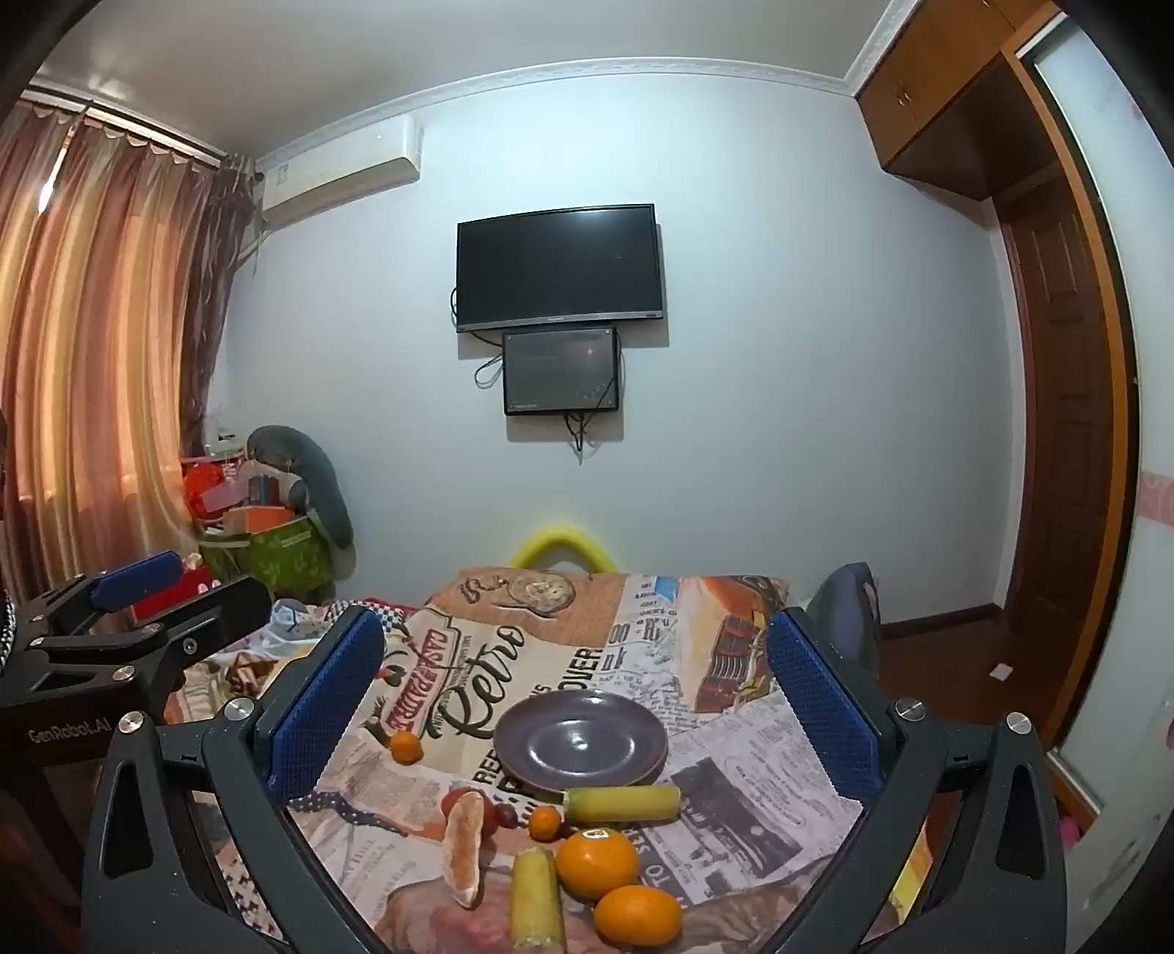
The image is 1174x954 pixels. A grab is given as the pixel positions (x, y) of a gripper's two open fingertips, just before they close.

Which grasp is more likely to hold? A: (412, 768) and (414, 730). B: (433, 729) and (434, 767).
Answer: A

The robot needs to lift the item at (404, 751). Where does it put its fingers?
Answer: [[387, 763], [419, 732]]

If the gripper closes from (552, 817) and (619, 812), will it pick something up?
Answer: No

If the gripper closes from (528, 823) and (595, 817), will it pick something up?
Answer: No

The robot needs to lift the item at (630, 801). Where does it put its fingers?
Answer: [[555, 798], [568, 845]]

